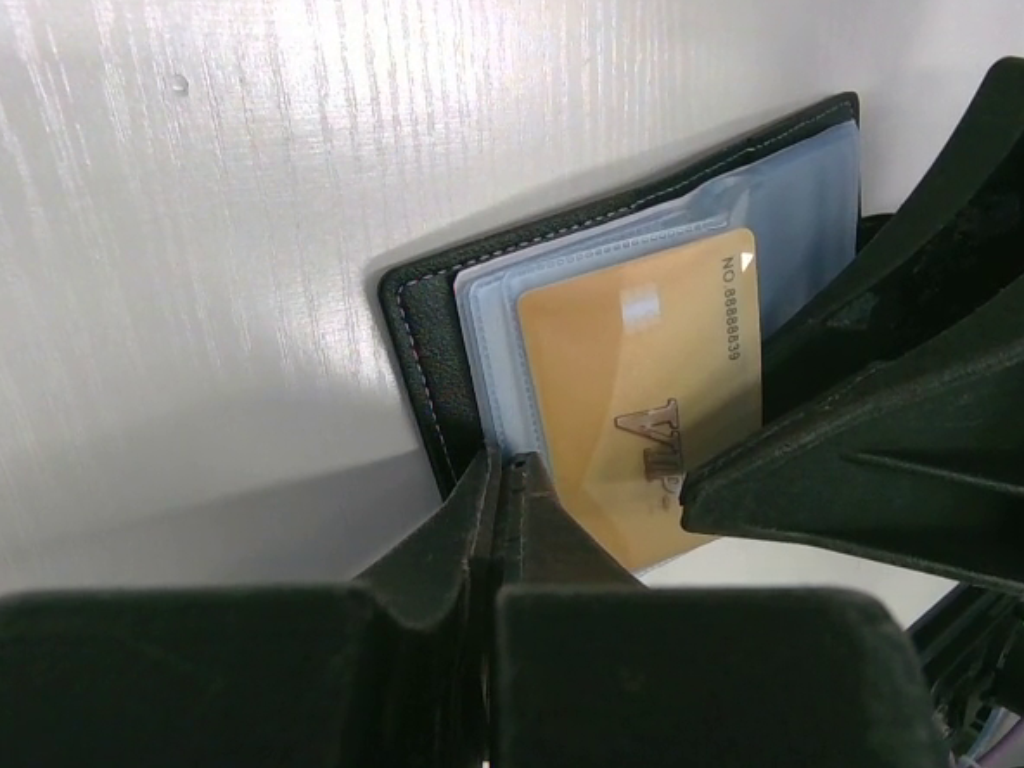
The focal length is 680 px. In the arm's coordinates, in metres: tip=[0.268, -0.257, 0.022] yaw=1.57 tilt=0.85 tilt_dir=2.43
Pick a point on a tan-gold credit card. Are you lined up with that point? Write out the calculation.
Tan-gold credit card: pixel (644, 374)
Spot straight below the gripper: (496, 456)
Gap right in the image ≈ 0.024 m
Gap up in the image ≈ 0.021 m
Image right, in the arm's axes = (cos(yaw), sin(yaw)) = (cos(1.57), sin(1.57)) = (0.001, 1.000)
Image up, in the arm's axes = (-sin(yaw), cos(yaw)) = (-1.000, 0.001)
Move = gap right × image right + gap up × image up = 0.024 × (0.001, 1.000) + 0.021 × (-1.000, 0.001) = (-0.021, 0.024) m
Goal = tip + move = (0.268, -0.257) + (-0.021, 0.024) = (0.247, -0.233) m
Distance to move = √((-0.021)² + 0.024²) = 0.032 m
Lined up (within 0.02 m)? 0.032 ≥ 0.02, so no
